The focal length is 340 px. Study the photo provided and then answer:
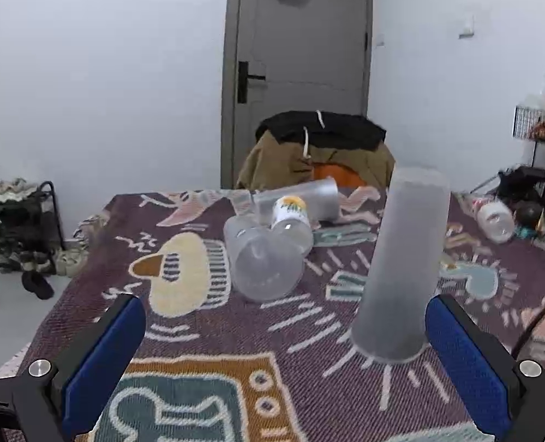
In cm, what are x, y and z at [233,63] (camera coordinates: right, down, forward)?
(-22.3, -86.6, 170.3)

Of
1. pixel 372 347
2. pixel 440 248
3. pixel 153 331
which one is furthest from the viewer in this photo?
pixel 153 331

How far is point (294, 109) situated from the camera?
1891 millimetres

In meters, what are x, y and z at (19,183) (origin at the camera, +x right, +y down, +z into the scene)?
(-1.423, -0.178, 1.483)

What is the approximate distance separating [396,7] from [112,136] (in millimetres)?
1755

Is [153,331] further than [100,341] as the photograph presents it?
Yes

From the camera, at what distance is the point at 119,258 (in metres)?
0.450

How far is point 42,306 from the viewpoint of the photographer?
138.2cm

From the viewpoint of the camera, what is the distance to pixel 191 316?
1.190 feet

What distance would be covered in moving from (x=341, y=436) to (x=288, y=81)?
1.869 metres

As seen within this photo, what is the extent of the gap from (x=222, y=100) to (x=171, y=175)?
518 millimetres

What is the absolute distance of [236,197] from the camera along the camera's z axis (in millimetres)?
660

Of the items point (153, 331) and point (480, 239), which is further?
point (480, 239)

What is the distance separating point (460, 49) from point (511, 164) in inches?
21.77

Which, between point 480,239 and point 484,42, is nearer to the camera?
point 480,239

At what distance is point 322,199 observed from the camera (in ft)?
1.977

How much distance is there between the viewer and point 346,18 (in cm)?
173.6

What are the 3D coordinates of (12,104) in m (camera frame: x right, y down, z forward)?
(-1.549, -0.650, 1.450)

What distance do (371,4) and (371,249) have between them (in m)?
1.887

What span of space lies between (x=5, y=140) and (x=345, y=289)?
6.908 ft

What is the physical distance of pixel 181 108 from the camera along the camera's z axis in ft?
5.718

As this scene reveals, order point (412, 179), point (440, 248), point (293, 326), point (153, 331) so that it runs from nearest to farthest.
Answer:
1. point (412, 179)
2. point (440, 248)
3. point (153, 331)
4. point (293, 326)

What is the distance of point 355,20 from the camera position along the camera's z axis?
68.92 inches
